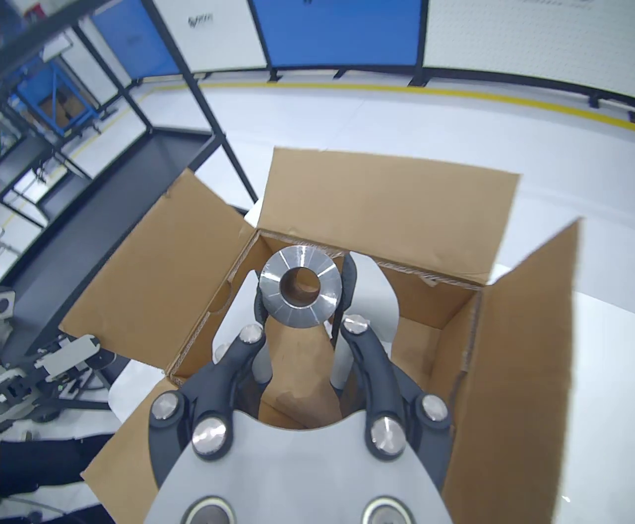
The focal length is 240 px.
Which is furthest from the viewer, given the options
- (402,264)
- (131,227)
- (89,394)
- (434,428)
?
(89,394)

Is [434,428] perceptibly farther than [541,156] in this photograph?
No

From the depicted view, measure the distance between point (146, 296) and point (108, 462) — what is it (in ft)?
0.555

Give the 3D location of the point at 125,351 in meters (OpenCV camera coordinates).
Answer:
(-0.220, 0.102, 0.279)

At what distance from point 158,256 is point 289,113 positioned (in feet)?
7.277

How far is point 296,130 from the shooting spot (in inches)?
75.21

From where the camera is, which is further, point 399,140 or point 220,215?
point 399,140

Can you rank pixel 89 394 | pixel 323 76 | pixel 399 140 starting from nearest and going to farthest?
pixel 89 394 < pixel 399 140 < pixel 323 76

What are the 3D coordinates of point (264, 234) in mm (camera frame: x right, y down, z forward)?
(-71, -42, 355)

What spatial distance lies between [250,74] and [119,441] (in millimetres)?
3488

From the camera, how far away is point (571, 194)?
1077 mm

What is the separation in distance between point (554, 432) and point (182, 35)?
3.914 meters

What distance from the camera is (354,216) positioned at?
0.293 m

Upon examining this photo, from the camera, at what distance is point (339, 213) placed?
0.301 meters

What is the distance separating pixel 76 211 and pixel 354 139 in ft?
5.353

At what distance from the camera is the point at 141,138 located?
2.372 ft

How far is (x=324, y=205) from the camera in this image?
30.9cm

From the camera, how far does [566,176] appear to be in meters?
1.126

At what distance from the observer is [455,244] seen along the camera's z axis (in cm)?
24.9

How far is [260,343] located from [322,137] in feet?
6.483

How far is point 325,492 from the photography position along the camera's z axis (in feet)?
0.160

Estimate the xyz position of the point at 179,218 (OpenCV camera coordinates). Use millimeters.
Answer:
(-171, -59, 308)
